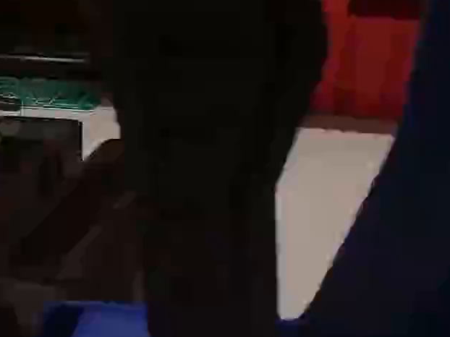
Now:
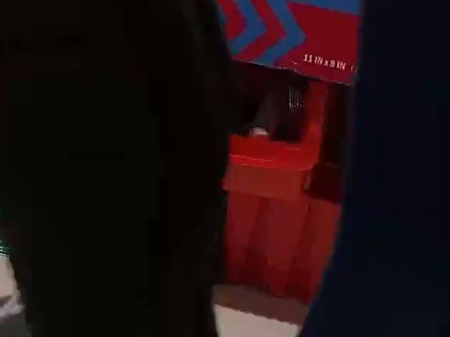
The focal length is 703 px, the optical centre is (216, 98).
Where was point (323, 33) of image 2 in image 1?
out of view
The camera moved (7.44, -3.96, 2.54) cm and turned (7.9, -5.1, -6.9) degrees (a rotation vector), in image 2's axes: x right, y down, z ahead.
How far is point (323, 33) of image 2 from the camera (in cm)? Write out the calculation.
In image 1: out of view, so can't triangulate
Depth ≈ 35.7 cm
